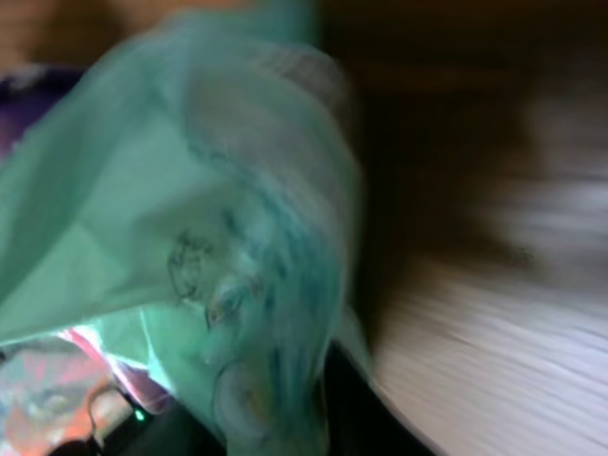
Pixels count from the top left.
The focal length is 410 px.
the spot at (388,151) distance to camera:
3 in.
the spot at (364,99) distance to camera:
3 in.
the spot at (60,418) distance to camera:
39 in.
